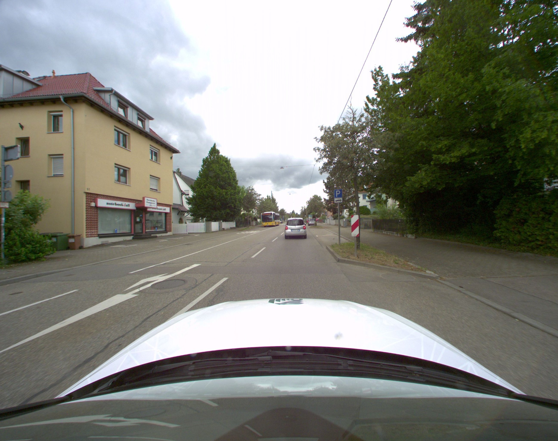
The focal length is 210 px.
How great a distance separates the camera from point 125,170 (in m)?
16.7

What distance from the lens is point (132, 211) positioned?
17.2 m

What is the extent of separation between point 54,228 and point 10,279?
10.1m

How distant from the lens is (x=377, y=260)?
6.65m

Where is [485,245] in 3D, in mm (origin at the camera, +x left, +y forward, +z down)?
(-7806, 8054, 1004)

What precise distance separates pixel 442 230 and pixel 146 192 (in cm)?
2246

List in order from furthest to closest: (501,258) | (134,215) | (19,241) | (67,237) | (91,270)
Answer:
(134,215), (67,237), (19,241), (91,270), (501,258)

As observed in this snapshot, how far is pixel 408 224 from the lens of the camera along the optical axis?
12.8 metres

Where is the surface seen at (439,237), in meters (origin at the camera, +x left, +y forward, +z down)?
(-7.87, 10.47, 0.90)

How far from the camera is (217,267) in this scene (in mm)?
6778

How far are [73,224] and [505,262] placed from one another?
20681mm

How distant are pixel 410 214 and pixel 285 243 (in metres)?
7.81

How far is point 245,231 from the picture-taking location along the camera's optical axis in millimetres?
27660

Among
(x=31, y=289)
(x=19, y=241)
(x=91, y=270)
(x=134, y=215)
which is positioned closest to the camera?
(x=31, y=289)

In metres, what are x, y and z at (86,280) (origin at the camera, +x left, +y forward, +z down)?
(5.49, 5.82, 1.68)

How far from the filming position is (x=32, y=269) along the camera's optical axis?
7.06 metres

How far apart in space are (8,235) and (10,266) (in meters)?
1.17

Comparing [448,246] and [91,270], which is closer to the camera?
[91,270]

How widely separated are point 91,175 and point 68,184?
1.33 m

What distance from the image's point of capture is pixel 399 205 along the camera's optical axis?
14.5 meters

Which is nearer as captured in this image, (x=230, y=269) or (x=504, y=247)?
(x=230, y=269)

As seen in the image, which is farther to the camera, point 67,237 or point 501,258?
point 67,237

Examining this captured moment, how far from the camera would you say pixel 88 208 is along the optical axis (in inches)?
532
